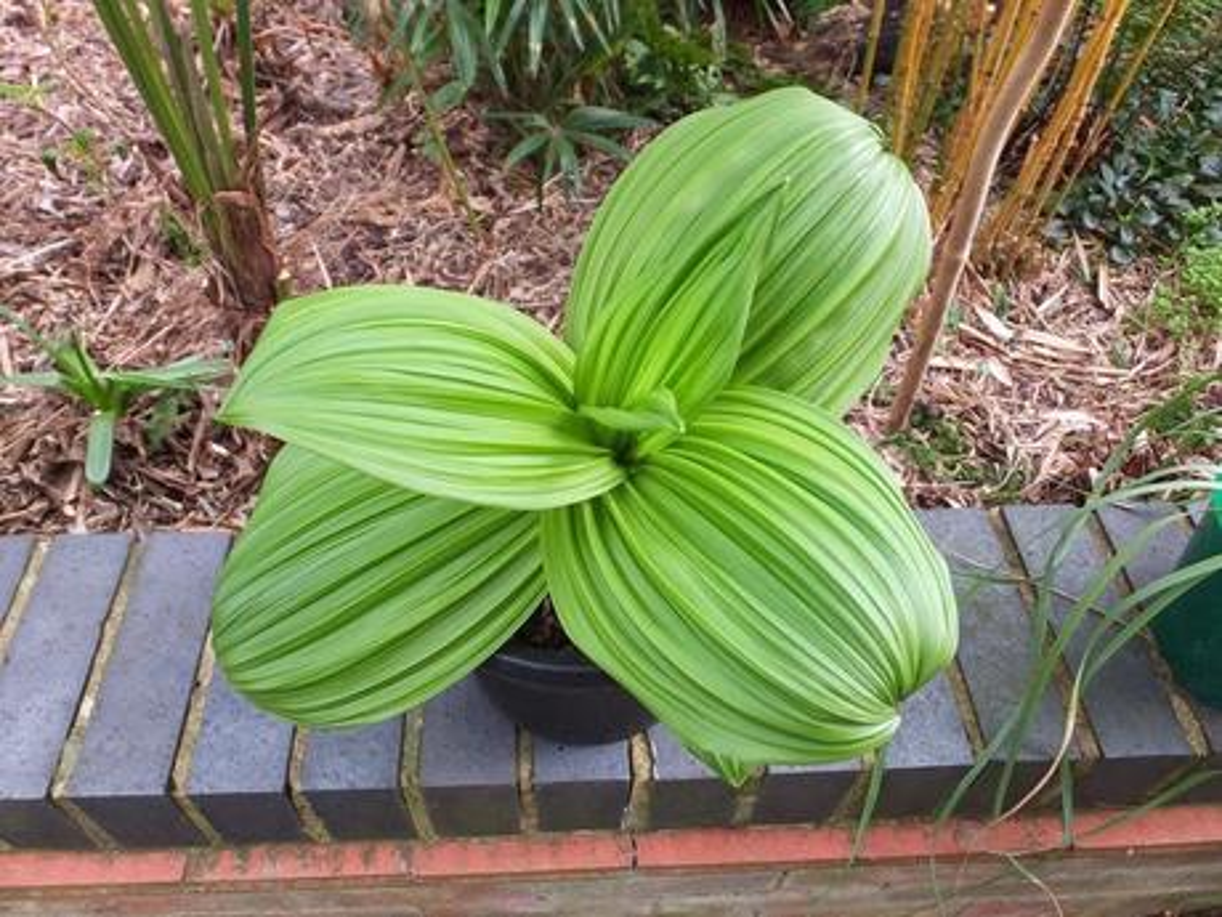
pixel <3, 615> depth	1.7 metres
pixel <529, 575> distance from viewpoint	1.4 metres
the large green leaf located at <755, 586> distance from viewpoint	1.3 metres
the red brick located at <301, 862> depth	1.7 metres
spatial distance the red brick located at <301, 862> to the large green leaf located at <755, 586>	0.7 metres
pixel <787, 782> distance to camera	1.7 metres
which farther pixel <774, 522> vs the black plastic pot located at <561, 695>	the black plastic pot located at <561, 695>
